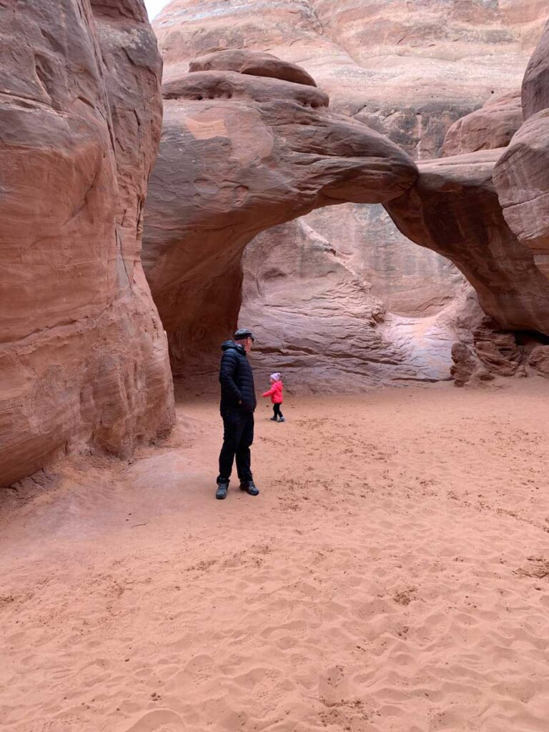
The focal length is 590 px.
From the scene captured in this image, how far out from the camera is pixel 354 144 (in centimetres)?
1197

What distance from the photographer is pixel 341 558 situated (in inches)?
170

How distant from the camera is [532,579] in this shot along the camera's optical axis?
4.04 m

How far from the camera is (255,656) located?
10.4 feet

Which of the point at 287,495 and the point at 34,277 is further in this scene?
the point at 287,495

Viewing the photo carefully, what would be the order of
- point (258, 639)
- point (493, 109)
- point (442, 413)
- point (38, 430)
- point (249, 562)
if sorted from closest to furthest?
1. point (258, 639)
2. point (249, 562)
3. point (38, 430)
4. point (442, 413)
5. point (493, 109)

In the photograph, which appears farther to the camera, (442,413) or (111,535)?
(442,413)

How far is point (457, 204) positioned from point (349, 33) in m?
22.7

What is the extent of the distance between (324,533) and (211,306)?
33.3ft

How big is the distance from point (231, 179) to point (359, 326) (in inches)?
281

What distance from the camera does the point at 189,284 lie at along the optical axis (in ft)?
41.8

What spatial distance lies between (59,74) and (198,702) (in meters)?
4.90

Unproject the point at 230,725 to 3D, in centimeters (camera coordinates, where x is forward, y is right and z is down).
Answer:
(268, -20, 165)

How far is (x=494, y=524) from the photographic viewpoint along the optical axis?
16.6 ft

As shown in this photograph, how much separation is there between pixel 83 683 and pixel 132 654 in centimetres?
30

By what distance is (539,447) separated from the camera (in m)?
7.70

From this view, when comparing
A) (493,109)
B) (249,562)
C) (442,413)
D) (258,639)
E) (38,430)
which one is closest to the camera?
(258,639)

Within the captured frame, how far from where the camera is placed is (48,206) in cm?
491

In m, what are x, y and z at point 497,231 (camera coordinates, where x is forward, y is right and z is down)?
(12.72, 4.84, -2.93)

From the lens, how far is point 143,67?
7.62 m

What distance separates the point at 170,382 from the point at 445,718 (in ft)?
18.6

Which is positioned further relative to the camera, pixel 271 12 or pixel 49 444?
pixel 271 12

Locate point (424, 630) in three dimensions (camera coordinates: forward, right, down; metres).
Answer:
(3.46, 0.88, 1.56)
